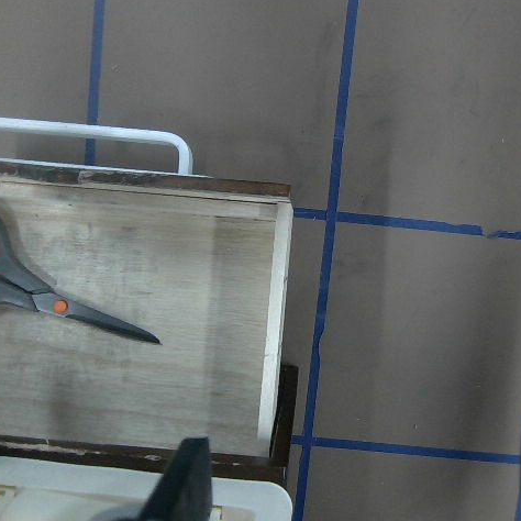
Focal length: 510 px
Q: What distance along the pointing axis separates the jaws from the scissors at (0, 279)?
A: Roughly 9.5 inches.
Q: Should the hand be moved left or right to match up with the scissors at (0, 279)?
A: Left.
